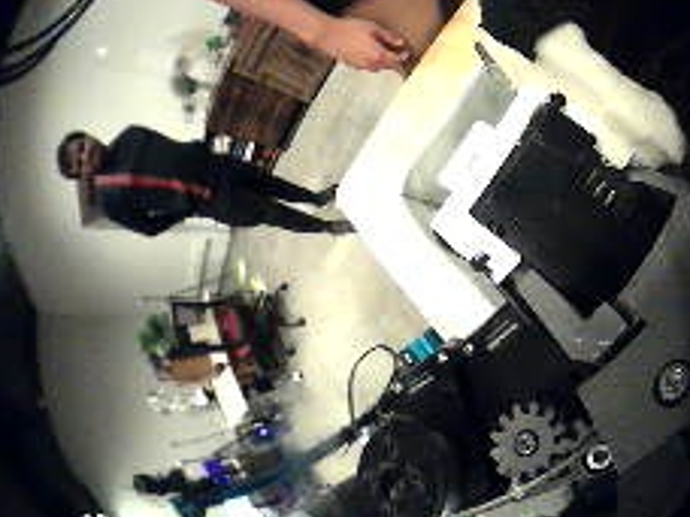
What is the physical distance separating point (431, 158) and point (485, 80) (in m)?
0.10

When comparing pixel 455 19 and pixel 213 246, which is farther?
pixel 213 246

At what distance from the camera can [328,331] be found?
1.76 metres

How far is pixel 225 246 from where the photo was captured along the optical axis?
313.5 centimetres

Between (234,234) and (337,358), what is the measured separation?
2321mm

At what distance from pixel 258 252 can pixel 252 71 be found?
182.9 cm

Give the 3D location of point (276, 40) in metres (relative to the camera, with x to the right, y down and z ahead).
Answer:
(-0.587, -1.614, 1.215)

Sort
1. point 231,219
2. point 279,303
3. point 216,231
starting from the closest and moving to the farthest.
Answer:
point 231,219 → point 279,303 → point 216,231

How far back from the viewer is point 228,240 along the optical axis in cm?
310.5

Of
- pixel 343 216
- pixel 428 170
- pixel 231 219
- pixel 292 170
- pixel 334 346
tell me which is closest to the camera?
pixel 428 170

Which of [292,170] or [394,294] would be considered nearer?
[394,294]

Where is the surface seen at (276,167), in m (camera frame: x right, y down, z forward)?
(-0.737, -0.926, 2.241)

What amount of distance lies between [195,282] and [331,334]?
267.8cm

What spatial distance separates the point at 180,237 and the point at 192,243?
198 mm

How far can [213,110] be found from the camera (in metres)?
1.50

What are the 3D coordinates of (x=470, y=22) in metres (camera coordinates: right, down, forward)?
(0.213, -0.402, 0.220)

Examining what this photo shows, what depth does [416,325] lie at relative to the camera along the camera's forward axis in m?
1.22

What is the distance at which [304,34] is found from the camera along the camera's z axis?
9.74 inches

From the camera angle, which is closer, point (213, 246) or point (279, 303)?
point (279, 303)

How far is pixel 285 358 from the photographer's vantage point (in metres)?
2.29

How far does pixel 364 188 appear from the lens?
39.0 cm

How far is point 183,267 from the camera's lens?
2.95 m

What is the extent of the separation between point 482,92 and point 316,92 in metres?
2.10
